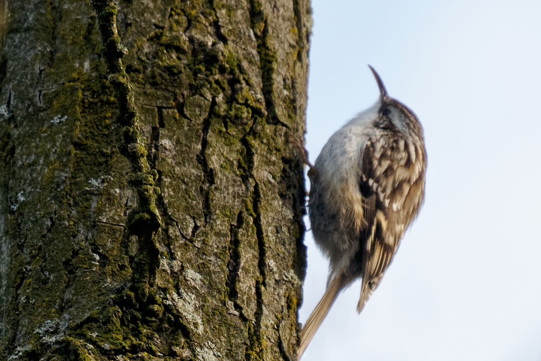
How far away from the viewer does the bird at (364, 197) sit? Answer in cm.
43.4 cm

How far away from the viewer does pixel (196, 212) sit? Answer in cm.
29.0 cm

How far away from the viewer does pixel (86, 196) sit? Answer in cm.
28.3 cm

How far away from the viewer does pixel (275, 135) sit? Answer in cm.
31.6 cm

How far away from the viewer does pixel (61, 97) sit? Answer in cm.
29.3 cm

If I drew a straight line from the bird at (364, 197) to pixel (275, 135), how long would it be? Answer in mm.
126 mm

